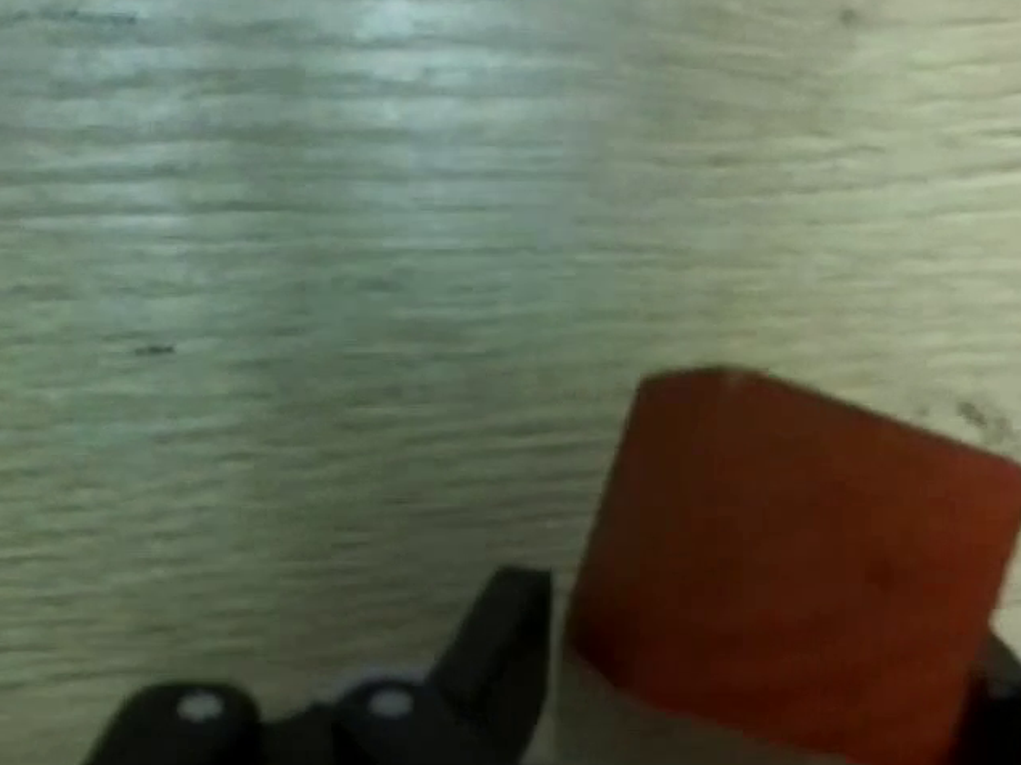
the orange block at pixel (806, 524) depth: 14 centimetres
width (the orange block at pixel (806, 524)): 5 centimetres
